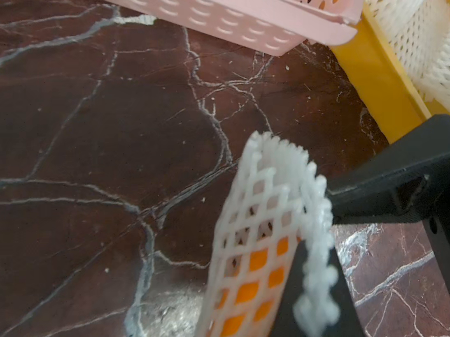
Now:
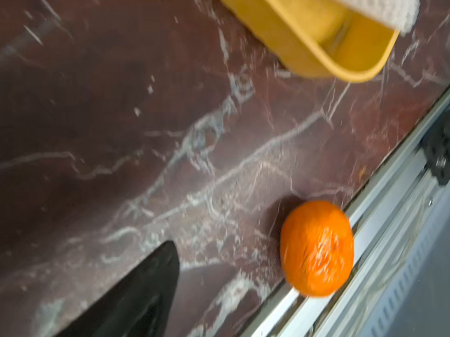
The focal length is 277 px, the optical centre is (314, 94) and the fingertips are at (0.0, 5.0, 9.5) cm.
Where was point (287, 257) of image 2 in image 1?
out of view
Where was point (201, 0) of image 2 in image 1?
[364, 122]
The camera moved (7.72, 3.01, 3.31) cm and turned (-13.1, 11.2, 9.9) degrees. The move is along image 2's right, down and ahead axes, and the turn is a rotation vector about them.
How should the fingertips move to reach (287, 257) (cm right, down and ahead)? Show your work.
Match in image 1: out of view, so can't triangulate
Depth by eye ≈ 19.8 cm
Right of the camera ≈ -2.0 cm
Down from the camera ≈ 10.9 cm
Offset = (right, down, depth) − fingertips = (-2.0, 10.9, 19.8) − (0.0, 5.0, 9.5) = (-2.0, 5.9, 10.3) cm
If I closed now, would that point be between the fingertips? no
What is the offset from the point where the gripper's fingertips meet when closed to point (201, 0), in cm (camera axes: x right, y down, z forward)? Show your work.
Match in image 1: (364, 122)
Lens distortion: small
With the camera's turn undone = (364, 122) rotated by (13.1, -11.2, -9.9) degrees = (308, 54)
Parallax in x = 308 − 201 = 107 px
Pixels from centre = 308 − 314 = -6 px
Depth = (focal length × move right − pixels from centre × move ahead) ÷ parallax = (277 × 7.72 − (-6) × 3.31) ÷ 107 = (2138.44 − (-19.86)) ÷ 107 = 2158.3 ÷ 107 = 20.2 cm
Right of the camera ≈ -8.2 cm
Down from the camera ≈ -6.4 cm
Offset = (right, down, depth) − fingertips = (-8.2, -6.4, 20.2) − (0.0, 5.0, 9.5) = (-8.2, -11.4, 10.7) cm
If I closed now, would that point be between the fingertips? no
